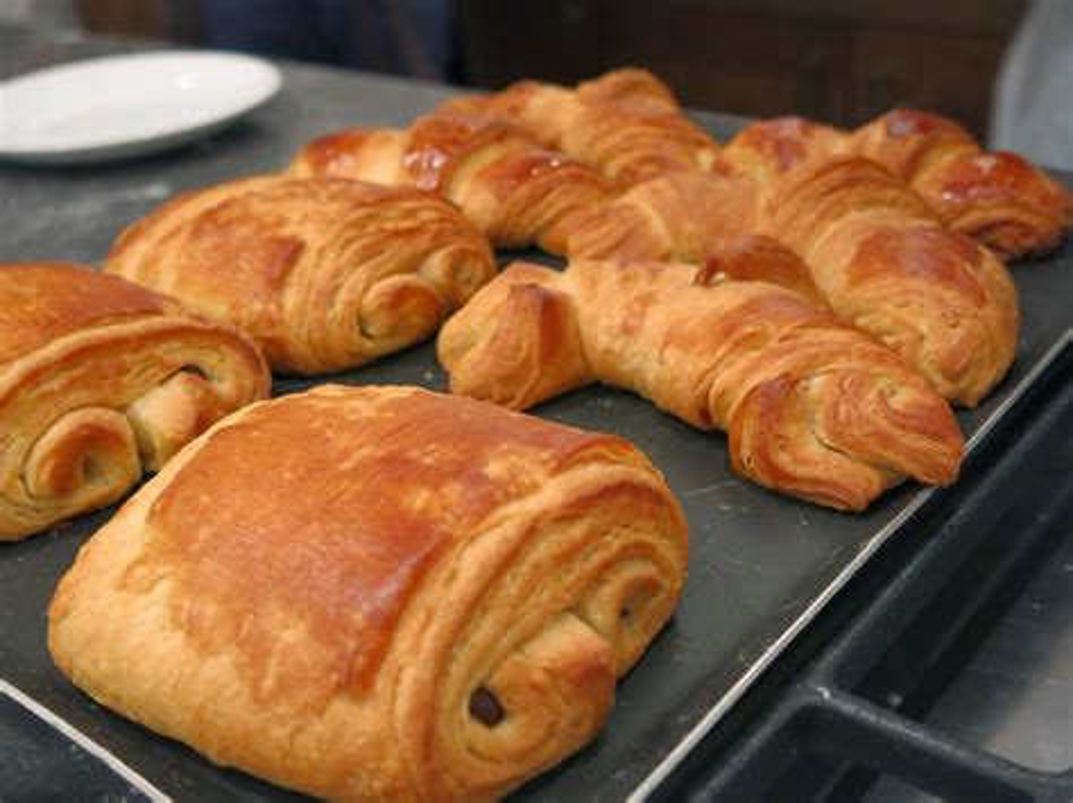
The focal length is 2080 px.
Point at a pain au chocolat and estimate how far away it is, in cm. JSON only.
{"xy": [313, 263], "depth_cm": 61.2}
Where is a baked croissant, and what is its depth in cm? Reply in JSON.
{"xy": [714, 367], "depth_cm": 56.1}
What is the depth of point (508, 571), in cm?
45.3
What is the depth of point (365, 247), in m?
0.621
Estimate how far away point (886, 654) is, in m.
0.503
